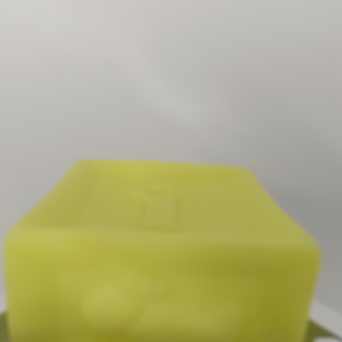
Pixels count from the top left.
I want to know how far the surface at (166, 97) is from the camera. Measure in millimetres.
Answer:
217 millimetres
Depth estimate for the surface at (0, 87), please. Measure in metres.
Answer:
0.212 metres
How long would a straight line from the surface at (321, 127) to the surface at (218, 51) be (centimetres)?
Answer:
7.9 centimetres
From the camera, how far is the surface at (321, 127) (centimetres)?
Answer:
22.5 centimetres
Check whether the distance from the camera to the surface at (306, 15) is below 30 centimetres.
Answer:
yes
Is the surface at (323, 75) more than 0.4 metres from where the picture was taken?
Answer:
no
